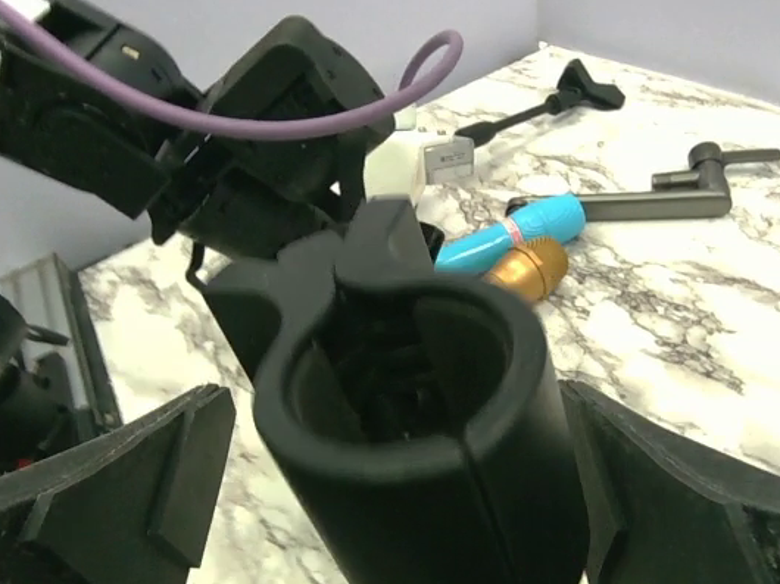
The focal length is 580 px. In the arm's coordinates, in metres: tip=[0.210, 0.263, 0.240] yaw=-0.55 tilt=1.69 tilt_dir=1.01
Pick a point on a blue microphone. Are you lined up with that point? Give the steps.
Blue microphone: pixel (557, 218)
Spot straight below the gripper: (389, 397)
Gap right in the image ≈ 0.100 m
Gap up in the image ≈ 0.327 m
Image right, in the arm's axes = (cos(yaw), sin(yaw)) = (cos(-0.55), sin(-0.55)) = (0.853, -0.523)
Image up, in the arm's axes = (-sin(yaw), cos(yaw)) = (0.523, 0.853)
Move = gap right × image right + gap up × image up = 0.100 × (0.853, -0.523) + 0.327 × (0.523, 0.853) = (0.256, 0.227) m
New position = tip + move = (0.210, 0.263) + (0.256, 0.227) = (0.466, 0.490) m
Distance to move = √(0.256² + 0.227²) = 0.342 m
Lined up (within 0.02 m)? 0.342 ≥ 0.02, so no
